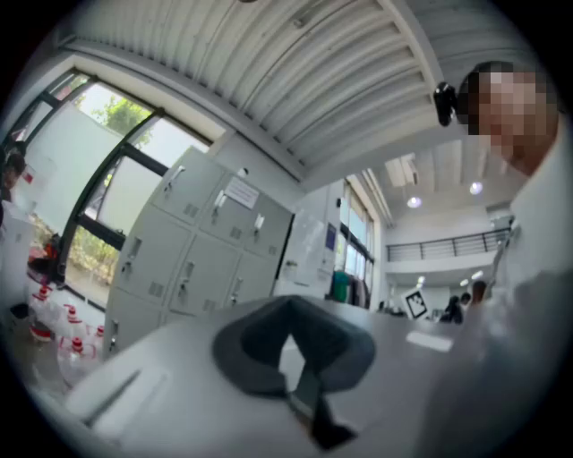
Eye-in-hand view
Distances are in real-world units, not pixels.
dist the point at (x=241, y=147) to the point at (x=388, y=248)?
7.08 m
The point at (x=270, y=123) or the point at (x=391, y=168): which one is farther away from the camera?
the point at (x=391, y=168)
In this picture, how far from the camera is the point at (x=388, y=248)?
5.63 m
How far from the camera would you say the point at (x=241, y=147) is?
1.42 m
